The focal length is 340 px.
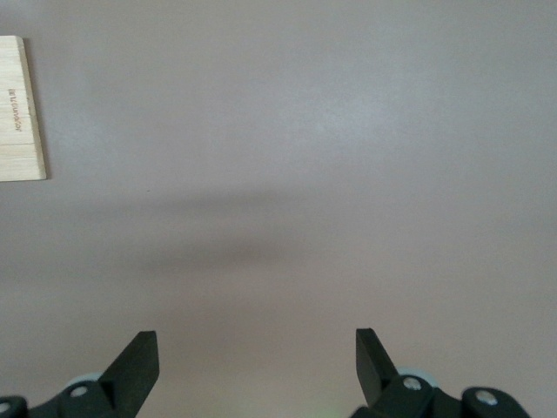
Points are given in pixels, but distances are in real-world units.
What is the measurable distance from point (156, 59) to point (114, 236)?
12.80 inches

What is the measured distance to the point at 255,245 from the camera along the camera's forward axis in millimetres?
618

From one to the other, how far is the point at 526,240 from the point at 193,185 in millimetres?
604

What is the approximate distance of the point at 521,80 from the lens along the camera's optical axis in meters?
0.549

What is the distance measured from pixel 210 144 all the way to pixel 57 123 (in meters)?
0.275

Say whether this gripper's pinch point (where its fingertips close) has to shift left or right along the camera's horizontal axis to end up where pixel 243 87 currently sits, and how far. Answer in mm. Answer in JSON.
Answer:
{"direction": "left", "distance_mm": 52}

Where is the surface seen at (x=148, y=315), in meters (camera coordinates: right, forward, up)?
(-0.257, 0.652, -0.205)

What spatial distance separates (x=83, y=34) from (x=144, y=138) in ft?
0.645

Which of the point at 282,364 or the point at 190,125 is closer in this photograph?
the point at 190,125

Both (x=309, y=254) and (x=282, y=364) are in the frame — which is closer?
(x=309, y=254)

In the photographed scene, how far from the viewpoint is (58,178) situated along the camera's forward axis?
24.01 inches

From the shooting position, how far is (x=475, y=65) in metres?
0.548

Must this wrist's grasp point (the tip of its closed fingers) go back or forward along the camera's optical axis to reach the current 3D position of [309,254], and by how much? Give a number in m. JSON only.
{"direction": "forward", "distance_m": 0.453}

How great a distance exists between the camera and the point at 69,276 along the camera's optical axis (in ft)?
2.111

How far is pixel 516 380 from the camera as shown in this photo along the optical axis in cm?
64.5

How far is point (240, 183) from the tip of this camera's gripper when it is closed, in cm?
45.2

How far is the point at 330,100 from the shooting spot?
1.861 ft

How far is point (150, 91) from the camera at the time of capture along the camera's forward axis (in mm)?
576

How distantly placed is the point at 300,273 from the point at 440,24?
480 mm

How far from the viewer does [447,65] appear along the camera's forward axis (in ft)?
1.803

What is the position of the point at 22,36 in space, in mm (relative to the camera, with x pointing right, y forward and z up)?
(-439, 568, 296)

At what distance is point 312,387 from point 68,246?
54.7 centimetres

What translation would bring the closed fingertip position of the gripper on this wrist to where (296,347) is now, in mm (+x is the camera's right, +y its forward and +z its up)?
(41, 487, -205)

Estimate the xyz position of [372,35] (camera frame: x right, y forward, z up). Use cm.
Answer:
(15.1, 54.6, 28.6)
